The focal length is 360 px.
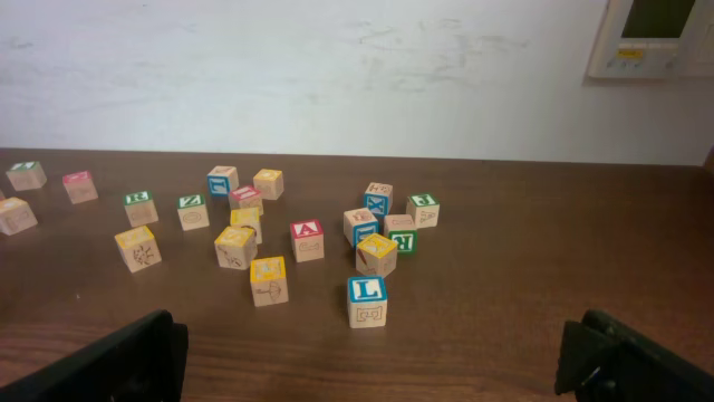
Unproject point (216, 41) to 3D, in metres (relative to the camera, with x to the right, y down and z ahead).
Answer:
(-0.207, -0.239, 0.544)

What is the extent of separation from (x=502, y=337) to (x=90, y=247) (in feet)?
1.41

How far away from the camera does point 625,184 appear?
549mm

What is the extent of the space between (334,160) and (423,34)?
23.8 centimetres

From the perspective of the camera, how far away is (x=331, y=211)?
470mm

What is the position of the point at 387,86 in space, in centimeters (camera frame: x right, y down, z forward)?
(5.3, -17.9, 57.0)

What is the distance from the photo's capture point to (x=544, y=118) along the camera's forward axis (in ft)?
1.93

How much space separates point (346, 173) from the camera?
1.869 feet

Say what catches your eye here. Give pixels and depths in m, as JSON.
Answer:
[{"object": "cube", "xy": [307, 237], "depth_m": 0.370}]

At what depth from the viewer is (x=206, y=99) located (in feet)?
1.94

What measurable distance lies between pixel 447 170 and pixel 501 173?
8.5 cm

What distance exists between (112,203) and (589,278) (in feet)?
1.90

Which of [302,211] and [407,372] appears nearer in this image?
[407,372]

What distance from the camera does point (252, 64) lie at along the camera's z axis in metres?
0.56

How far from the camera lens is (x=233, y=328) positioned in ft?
0.99

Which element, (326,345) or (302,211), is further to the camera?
(302,211)

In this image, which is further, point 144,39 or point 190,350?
point 144,39

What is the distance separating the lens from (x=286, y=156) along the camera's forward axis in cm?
62.5
